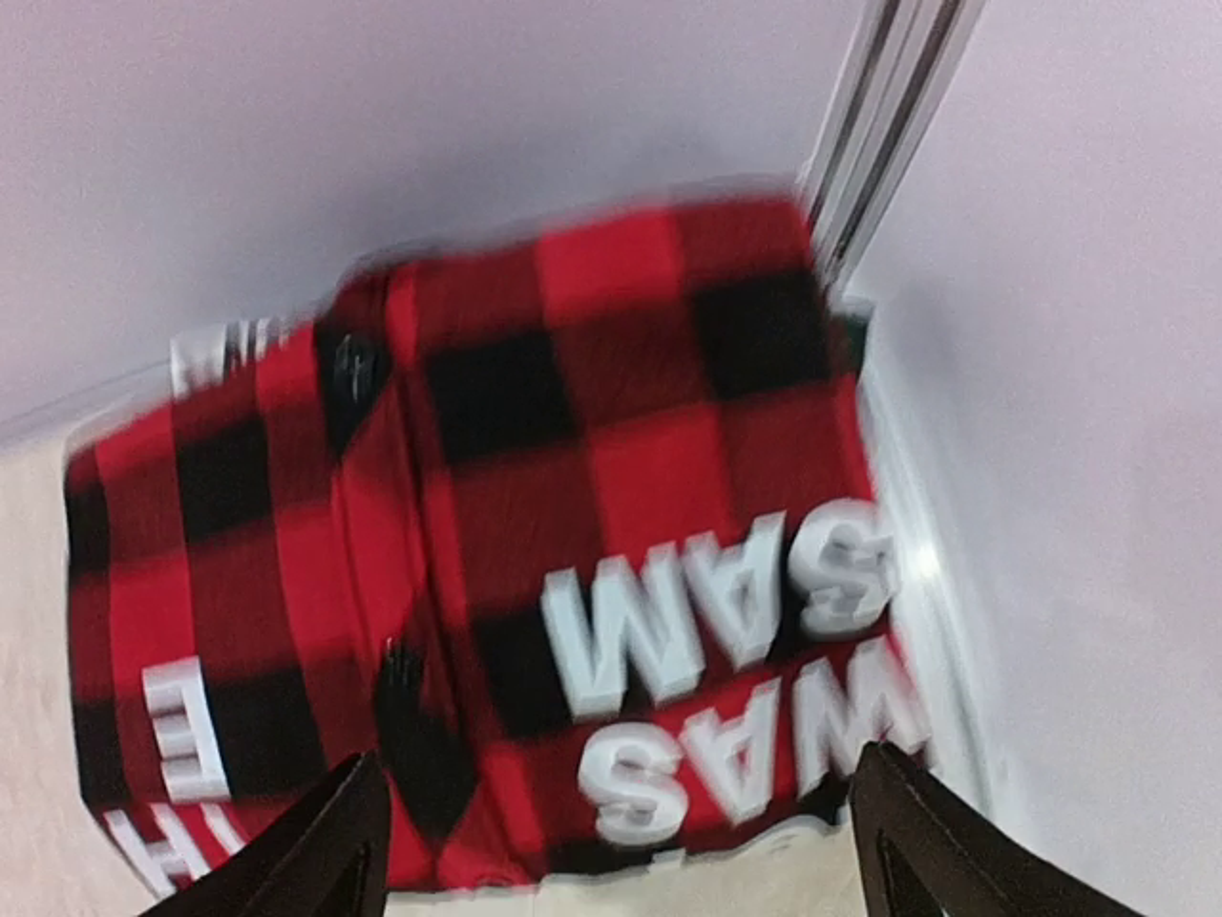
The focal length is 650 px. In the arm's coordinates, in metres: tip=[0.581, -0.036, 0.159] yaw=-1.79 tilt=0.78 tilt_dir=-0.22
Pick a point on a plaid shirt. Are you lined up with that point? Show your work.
Plaid shirt: at (319, 545)
Going straight down, the gripper lands at: (619, 746)
Offset right in the picture ≈ -0.085 m
Offset up in the picture ≈ 0.054 m
Picture right, in the arm's axes = (cos(yaw), sin(yaw)) = (cos(-1.79), sin(-1.79)) = (-0.217, -0.976)
Picture up, in the arm's axes = (-sin(yaw), cos(yaw)) = (0.976, -0.217)
Move = offset right × picture right + offset up × picture up = -0.085 × (-0.217, -0.976) + 0.054 × (0.976, -0.217) = (0.071, 0.071) m
New position = tip + move = (0.581, -0.036) + (0.071, 0.071) = (0.652, 0.035) m
Distance to move = √(0.071² + 0.071²) = 0.100 m
Lined up (within 0.02 m)? 0.100 ≥ 0.02, so no
